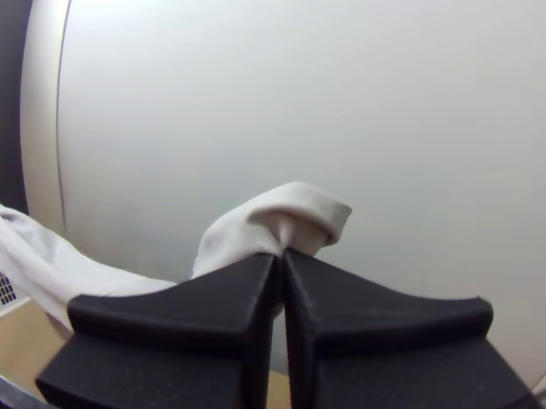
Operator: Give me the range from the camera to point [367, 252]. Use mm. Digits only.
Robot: 607
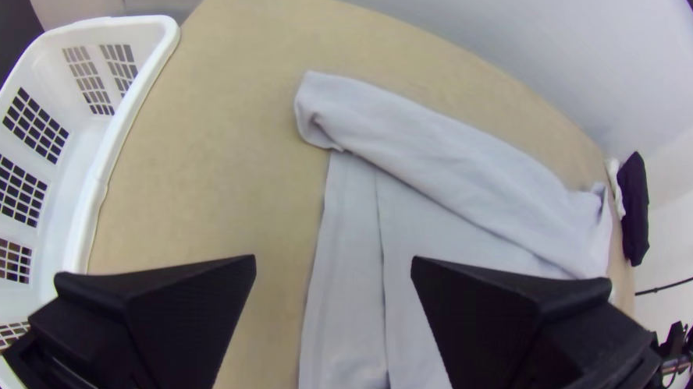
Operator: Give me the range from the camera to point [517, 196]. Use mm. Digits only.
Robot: 304
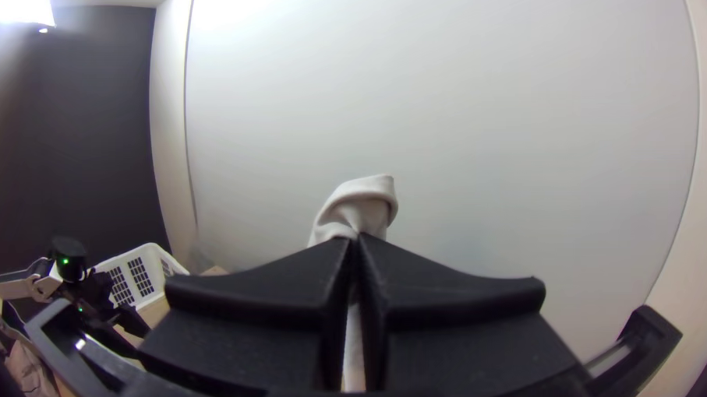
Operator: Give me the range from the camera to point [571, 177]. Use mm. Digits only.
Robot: 450
